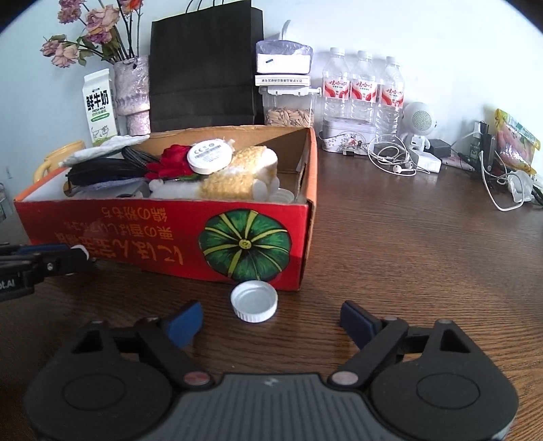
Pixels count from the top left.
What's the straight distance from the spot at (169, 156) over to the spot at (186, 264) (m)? 0.113 m.
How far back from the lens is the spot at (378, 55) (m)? 0.414 m.
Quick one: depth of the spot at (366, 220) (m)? 0.260 m.
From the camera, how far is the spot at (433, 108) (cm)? 46.0 cm.
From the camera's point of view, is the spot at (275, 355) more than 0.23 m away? Nope.
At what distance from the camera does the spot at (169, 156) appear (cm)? 21.8 cm.
